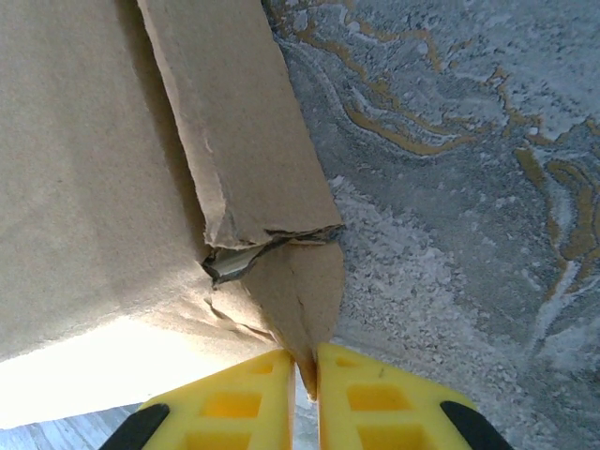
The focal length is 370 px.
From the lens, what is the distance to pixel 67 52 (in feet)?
0.250

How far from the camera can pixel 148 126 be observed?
7.1 cm

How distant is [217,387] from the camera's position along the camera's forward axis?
7.1 cm

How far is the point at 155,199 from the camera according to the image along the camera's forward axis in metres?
0.073

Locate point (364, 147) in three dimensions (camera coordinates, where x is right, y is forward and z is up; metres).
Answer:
(0.017, 0.100, 0.021)

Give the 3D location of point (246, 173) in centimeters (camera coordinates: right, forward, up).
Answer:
(-1.1, 7.3, 1.0)

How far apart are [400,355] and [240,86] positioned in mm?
80

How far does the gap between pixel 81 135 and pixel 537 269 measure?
10.6cm

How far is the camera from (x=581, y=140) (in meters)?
0.077

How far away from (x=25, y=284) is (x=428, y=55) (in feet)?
0.389

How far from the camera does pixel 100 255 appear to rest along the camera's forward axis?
0.081 metres

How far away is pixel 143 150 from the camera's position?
7.2 cm

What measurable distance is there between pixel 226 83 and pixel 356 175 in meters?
0.043

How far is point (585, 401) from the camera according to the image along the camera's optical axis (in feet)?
0.263

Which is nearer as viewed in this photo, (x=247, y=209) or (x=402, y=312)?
(x=247, y=209)

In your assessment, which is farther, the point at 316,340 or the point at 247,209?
the point at 316,340

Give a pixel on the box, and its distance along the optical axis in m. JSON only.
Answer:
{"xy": [83, 169], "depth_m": 0.080}
